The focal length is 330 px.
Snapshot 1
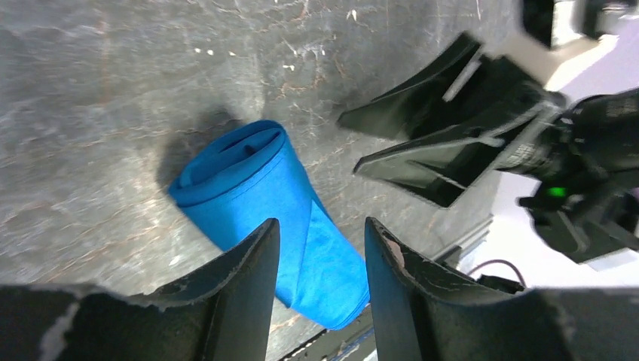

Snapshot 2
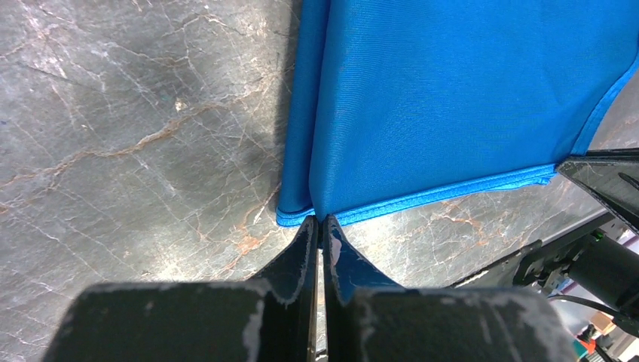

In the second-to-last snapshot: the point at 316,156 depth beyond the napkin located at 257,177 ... 89 mm
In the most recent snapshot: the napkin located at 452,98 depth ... 173 mm
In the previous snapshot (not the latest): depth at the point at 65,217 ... 159 mm
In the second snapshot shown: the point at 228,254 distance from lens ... 164 mm
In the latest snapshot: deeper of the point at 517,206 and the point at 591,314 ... the point at 591,314
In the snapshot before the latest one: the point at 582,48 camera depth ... 197 mm
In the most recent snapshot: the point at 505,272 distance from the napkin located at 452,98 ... 247 mm
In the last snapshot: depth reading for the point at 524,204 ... 279 mm
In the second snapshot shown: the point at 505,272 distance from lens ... 338 mm
